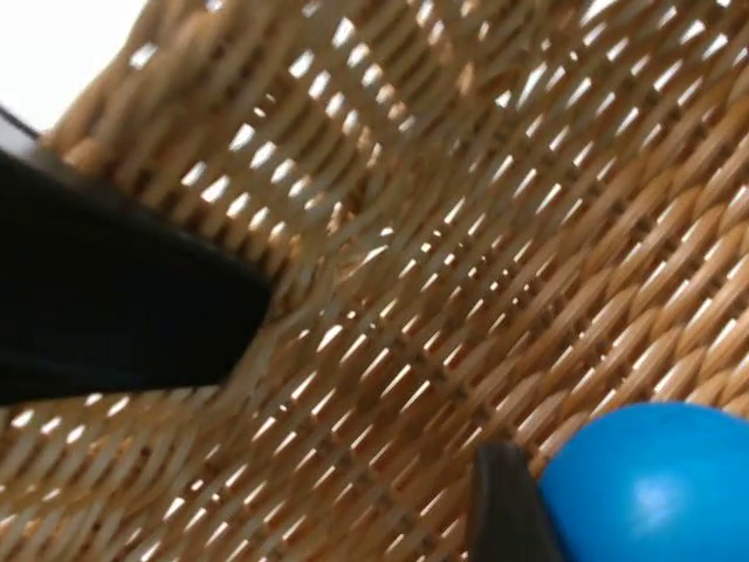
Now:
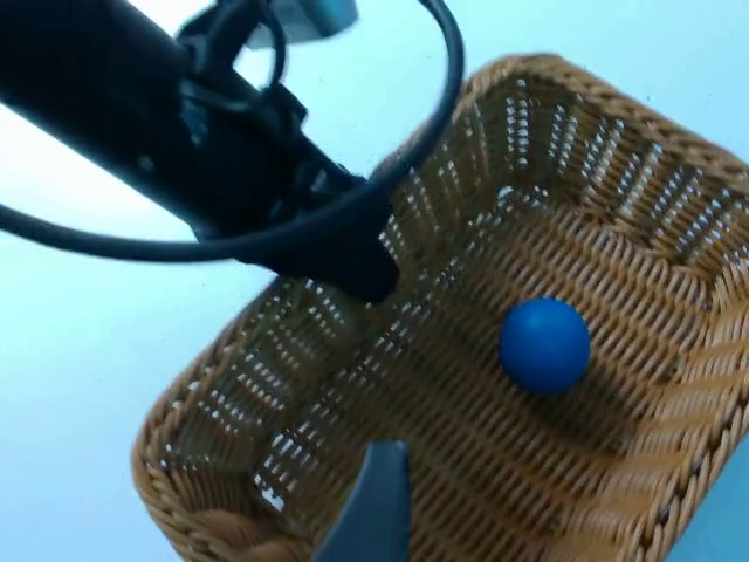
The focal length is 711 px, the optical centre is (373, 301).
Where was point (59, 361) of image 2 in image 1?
out of view
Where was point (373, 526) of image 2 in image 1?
on the gripper
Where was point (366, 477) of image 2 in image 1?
on the gripper
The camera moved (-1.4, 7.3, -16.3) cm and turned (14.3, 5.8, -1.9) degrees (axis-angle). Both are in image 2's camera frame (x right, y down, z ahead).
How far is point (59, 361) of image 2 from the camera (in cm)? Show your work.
Same point in image 1: out of view, so can't triangulate
Depth ≈ 40.0 cm
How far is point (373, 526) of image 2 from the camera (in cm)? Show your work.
Same point in image 1: it moves with the camera, so can't triangulate
Depth ≈ 8.8 cm
